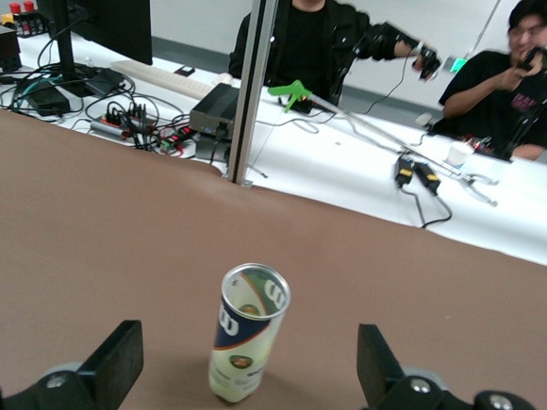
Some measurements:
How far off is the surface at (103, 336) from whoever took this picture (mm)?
542 mm
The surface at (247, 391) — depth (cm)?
48.9 cm
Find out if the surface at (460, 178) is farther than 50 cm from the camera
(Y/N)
Y
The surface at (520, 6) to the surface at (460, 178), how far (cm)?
85.6 cm
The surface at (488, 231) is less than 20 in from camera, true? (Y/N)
N
